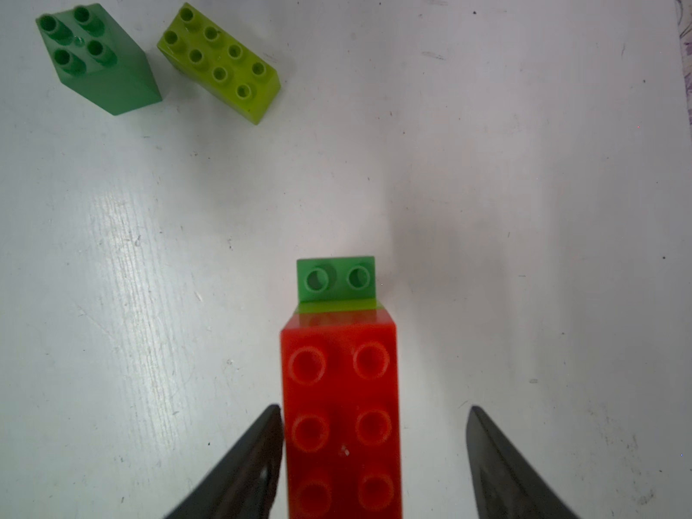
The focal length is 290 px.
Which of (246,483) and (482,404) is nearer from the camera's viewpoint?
(246,483)

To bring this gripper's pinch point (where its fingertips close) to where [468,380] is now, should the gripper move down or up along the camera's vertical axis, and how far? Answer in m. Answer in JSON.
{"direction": "down", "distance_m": 0.039}

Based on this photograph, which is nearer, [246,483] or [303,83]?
[246,483]

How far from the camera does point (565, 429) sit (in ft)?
0.764

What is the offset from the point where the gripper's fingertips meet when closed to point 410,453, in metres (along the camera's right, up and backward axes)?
(0.042, -0.090, -0.128)

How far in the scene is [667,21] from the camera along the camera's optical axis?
0.230m

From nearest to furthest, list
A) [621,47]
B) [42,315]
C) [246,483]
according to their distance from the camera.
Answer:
[246,483]
[42,315]
[621,47]

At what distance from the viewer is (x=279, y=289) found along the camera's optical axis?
0.212m

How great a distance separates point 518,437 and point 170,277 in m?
0.290

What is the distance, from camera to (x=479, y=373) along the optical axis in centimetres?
22.5

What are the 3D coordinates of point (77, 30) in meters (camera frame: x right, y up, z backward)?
(-0.140, 0.112, -0.164)

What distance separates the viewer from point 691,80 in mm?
235

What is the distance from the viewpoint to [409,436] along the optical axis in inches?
8.76

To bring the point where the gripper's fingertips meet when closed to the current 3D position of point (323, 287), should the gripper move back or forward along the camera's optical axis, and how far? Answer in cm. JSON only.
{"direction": "forward", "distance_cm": 1.8}

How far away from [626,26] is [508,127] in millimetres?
139

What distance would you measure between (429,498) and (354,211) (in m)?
0.217

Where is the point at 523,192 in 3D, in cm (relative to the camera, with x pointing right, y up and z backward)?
(14.3, 5.1, -22.4)

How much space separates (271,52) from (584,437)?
379 mm

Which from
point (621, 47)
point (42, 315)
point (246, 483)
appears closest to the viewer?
point (246, 483)

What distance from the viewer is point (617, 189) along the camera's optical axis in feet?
0.756

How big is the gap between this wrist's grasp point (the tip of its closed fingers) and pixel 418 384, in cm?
14.1

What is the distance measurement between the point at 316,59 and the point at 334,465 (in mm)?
227

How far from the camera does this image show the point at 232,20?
20.5 cm

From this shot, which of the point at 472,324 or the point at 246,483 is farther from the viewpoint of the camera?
the point at 472,324

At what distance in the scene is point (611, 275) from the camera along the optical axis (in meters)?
0.232

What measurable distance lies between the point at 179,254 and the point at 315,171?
0.349 feet

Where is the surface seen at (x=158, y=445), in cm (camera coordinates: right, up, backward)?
(-12.7, -11.8, -21.0)
